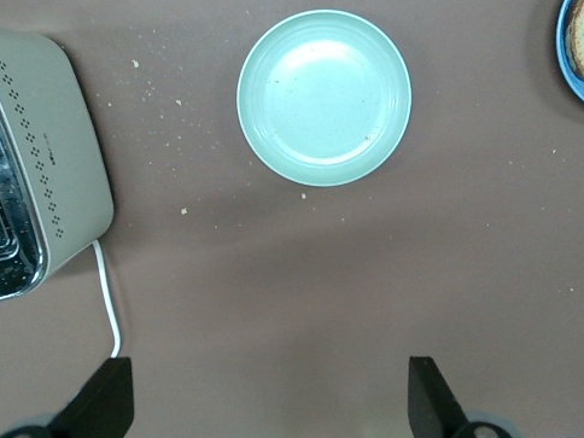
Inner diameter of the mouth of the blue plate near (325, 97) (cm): 18.6 cm
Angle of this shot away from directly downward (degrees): 17°
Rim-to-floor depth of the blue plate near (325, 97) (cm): 1.5 cm
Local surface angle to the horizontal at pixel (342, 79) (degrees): 2°
